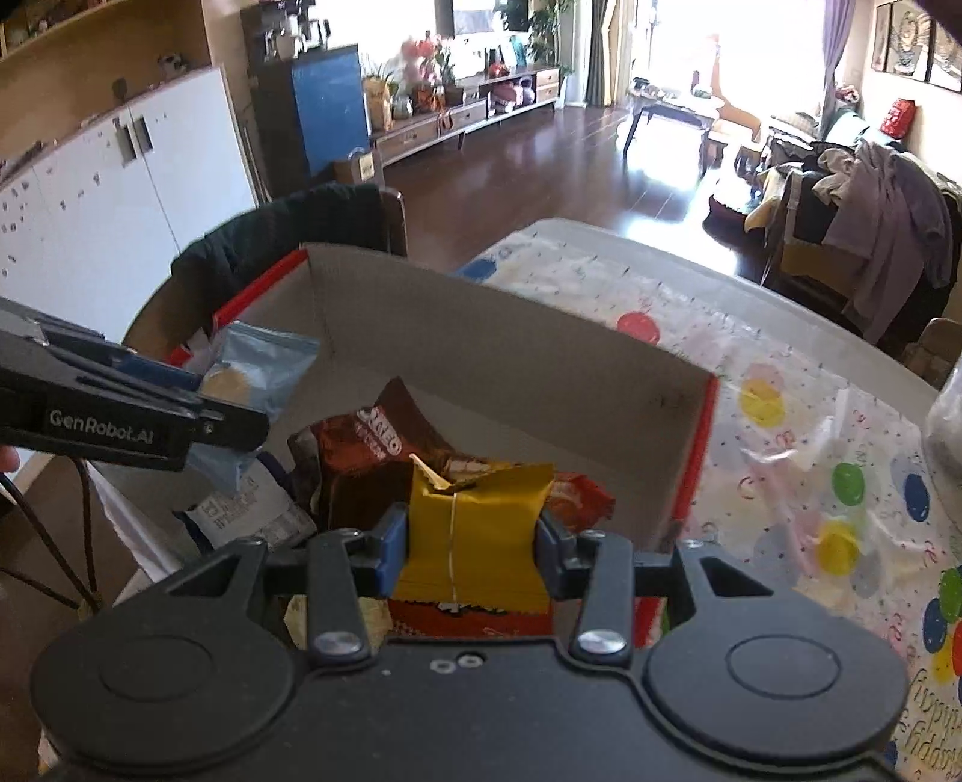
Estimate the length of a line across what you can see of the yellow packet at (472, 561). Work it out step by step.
True size ≈ 4.3 cm
Opposite edges: (470, 608), (477, 475)
Apparent size = √((477 - 470)² + (608 - 475)²) = 133 px
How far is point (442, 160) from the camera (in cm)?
265.6
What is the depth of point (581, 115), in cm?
350.0
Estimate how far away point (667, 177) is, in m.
2.524
